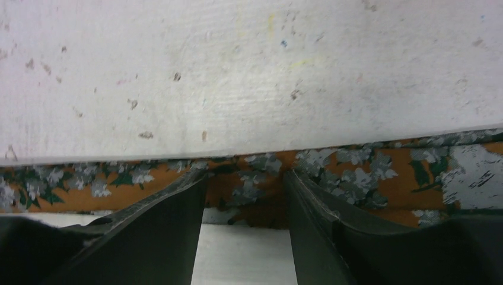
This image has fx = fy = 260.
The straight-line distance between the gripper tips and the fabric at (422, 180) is 3.8 inches.
